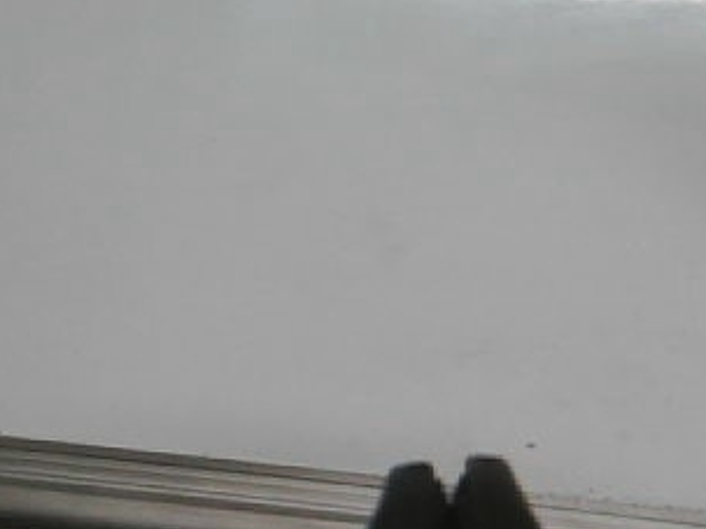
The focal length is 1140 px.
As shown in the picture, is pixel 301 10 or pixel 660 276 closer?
pixel 660 276

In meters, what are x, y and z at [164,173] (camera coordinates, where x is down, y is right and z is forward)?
(-0.023, -0.048, 0.296)

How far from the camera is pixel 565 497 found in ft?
0.88

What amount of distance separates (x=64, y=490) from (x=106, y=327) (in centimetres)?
4.0

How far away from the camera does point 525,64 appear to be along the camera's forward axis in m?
0.30

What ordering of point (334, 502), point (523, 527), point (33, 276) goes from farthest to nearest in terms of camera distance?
1. point (33, 276)
2. point (334, 502)
3. point (523, 527)

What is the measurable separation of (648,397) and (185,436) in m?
0.11

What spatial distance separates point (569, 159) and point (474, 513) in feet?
0.66

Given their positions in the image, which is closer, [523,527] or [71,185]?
[523,527]

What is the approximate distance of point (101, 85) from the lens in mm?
303

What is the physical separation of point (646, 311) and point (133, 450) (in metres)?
0.13

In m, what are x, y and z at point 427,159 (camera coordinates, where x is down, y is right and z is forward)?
(-0.027, 0.019, 0.293)

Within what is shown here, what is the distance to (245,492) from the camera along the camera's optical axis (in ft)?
0.90

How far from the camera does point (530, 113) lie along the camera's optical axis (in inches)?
11.59

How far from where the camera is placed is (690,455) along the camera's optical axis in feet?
0.88

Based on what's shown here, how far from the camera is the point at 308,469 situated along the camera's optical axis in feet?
0.90

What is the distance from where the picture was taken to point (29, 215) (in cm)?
29.6

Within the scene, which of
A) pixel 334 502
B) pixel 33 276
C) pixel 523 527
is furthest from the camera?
pixel 33 276

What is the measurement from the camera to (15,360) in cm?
28.7

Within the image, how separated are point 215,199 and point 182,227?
11 millimetres

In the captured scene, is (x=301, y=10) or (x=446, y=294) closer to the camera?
(x=446, y=294)

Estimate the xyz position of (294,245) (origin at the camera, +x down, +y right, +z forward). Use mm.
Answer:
(-5, -15, 290)

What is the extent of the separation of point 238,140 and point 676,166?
11.3 centimetres
